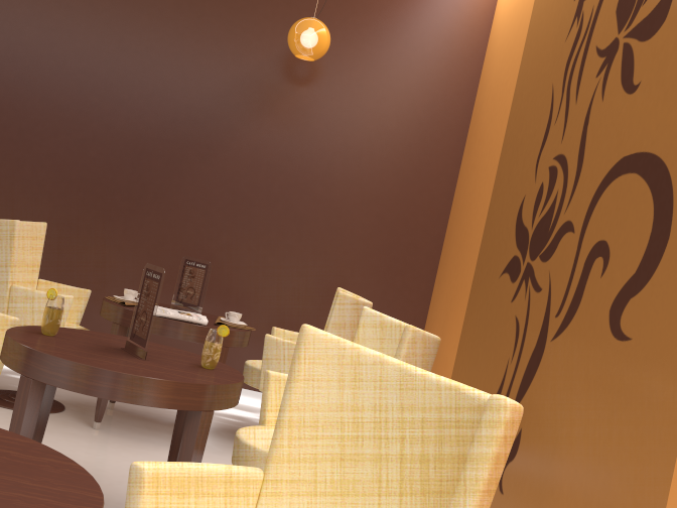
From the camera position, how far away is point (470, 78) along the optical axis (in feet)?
22.2

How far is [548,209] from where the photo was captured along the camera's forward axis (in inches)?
152

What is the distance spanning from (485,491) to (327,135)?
17.6 feet

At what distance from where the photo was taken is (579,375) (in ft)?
9.72

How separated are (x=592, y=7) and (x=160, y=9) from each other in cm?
370

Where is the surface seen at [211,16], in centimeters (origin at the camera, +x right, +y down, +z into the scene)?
(-95, -177, 661)

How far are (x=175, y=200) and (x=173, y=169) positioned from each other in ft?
0.74

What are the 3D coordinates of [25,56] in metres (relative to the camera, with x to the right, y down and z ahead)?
(-2.24, -1.41, 6.36)

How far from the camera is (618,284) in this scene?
110 inches

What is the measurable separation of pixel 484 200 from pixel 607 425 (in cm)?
296

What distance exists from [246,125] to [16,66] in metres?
1.69

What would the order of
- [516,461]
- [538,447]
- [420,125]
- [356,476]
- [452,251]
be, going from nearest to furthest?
[356,476]
[538,447]
[516,461]
[452,251]
[420,125]

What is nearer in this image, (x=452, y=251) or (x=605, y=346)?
(x=605, y=346)

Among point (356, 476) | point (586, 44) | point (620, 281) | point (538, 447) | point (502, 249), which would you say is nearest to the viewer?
point (356, 476)

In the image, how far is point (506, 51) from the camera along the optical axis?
585 centimetres

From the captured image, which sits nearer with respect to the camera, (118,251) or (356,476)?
(356,476)

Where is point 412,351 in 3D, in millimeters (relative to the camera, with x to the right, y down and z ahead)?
(260, 341, 3149)

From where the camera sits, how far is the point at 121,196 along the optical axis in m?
6.54

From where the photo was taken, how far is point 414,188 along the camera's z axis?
6.75 m

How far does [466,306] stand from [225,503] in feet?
11.2

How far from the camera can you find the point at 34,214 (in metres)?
6.43

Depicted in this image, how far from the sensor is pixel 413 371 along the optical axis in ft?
6.50

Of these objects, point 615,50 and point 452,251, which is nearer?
point 615,50
